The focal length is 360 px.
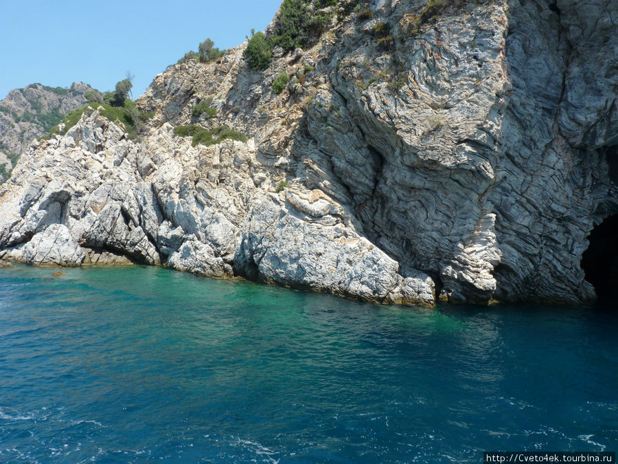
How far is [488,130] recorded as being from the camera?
22906 millimetres

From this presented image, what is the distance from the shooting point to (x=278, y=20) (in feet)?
143

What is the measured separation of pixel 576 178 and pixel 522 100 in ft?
20.7

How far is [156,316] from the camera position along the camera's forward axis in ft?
70.9

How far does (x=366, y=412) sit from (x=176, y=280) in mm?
22351

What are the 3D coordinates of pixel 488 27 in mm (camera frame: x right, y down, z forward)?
(11373, -12960, 22922)

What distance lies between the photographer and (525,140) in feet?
78.4

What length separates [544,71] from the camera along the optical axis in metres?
23.6

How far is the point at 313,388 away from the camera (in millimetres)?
14039

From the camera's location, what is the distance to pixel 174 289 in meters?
27.6

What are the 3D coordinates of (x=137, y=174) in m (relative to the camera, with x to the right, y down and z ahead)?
(-18.94, -6.30, 40.00)

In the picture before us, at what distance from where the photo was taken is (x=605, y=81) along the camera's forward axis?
2175 cm

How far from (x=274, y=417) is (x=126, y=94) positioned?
172 ft

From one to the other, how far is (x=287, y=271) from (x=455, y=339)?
45.4 ft

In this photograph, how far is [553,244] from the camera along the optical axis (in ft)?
80.2

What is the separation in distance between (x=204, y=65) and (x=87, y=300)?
36.8 meters

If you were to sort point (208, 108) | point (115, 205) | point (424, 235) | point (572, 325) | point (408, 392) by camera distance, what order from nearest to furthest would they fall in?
point (408, 392), point (572, 325), point (424, 235), point (115, 205), point (208, 108)

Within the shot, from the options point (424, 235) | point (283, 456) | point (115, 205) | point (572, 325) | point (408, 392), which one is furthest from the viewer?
point (115, 205)

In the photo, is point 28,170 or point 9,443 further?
point 28,170

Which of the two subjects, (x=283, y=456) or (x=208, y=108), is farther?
(x=208, y=108)

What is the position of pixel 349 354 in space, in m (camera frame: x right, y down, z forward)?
(1.88, 5.73, 16.97)

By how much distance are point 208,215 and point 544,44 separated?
28860 millimetres

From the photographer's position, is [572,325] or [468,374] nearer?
[468,374]
